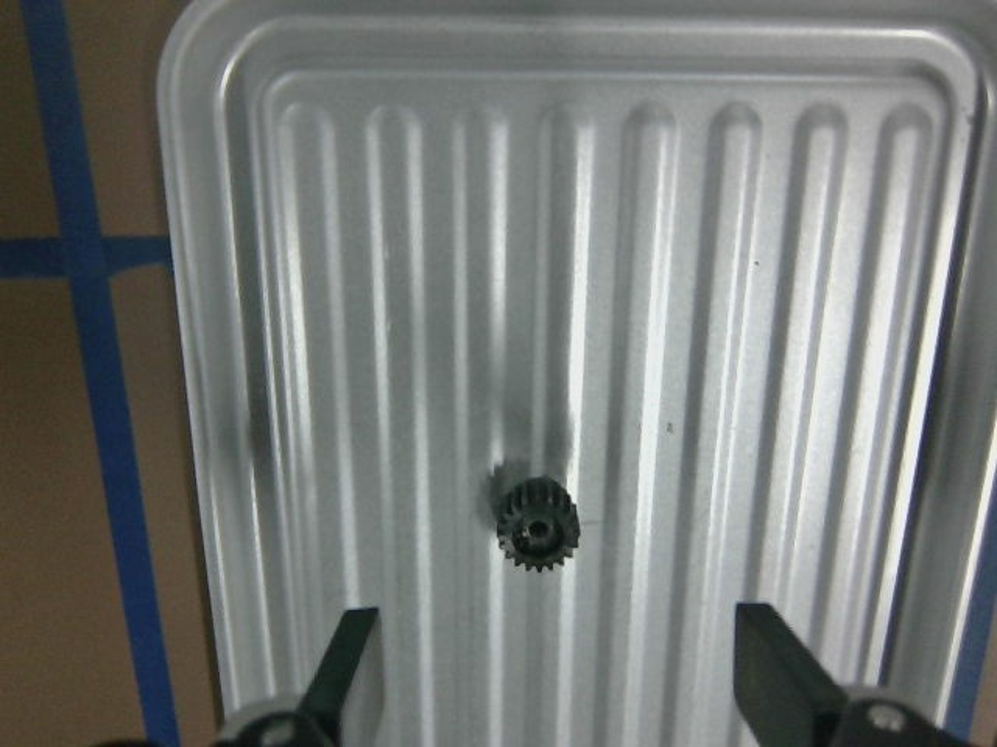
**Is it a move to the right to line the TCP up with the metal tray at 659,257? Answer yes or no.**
Yes.

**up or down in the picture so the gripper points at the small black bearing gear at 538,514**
Up.

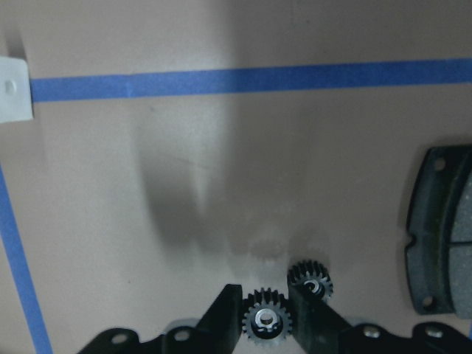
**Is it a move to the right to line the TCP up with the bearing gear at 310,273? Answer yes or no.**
Yes.

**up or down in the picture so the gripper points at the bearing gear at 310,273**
Up.

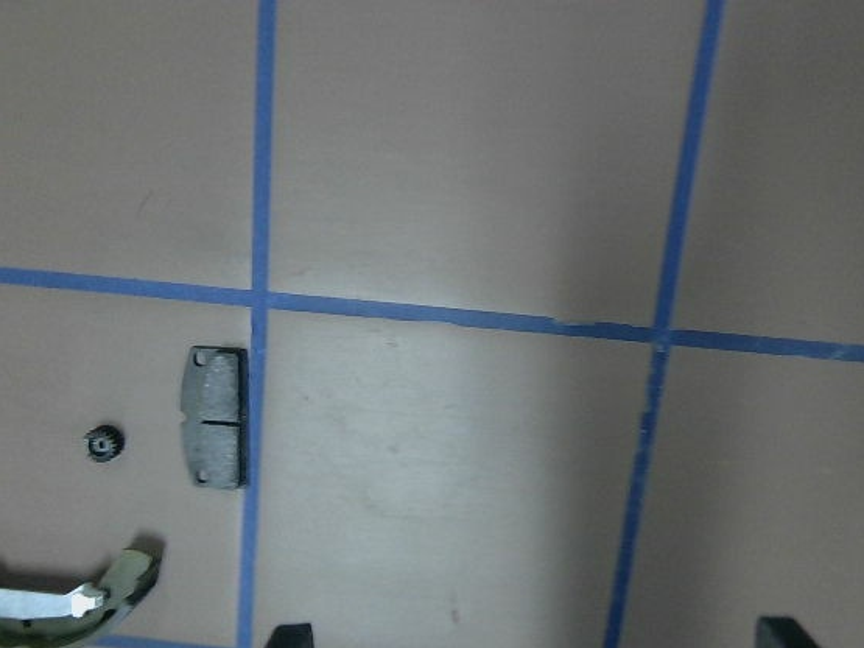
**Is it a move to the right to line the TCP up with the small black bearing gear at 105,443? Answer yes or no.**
No.

